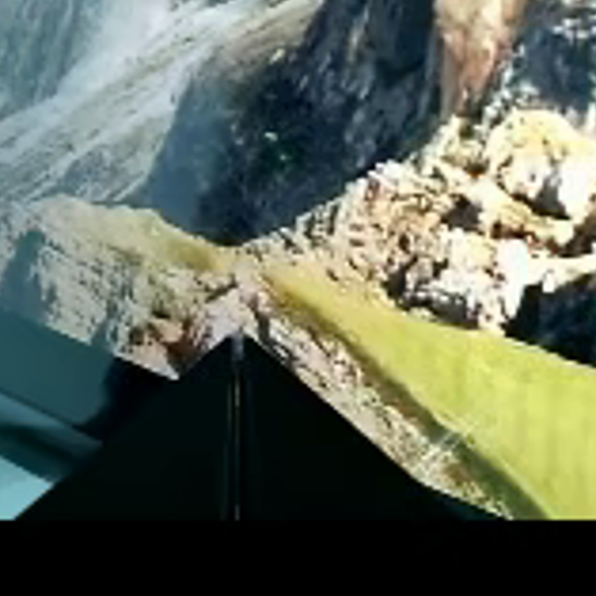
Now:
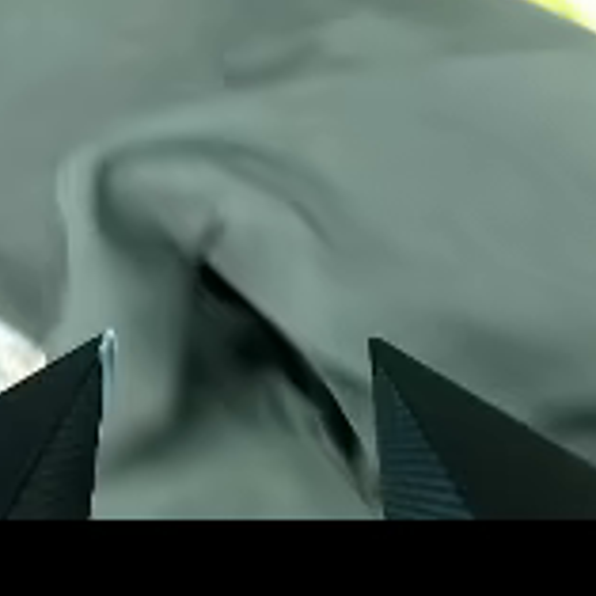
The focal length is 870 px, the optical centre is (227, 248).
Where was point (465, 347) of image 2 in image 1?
out of view
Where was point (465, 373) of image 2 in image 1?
out of view
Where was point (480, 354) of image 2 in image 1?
out of view
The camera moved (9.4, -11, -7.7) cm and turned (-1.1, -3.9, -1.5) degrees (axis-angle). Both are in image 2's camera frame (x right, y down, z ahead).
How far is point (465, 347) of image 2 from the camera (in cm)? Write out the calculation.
In image 1: out of view, so can't triangulate
Estimated depth: about 29.4 cm
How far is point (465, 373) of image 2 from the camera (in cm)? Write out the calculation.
In image 1: out of view, so can't triangulate
Estimated depth: about 29.4 cm
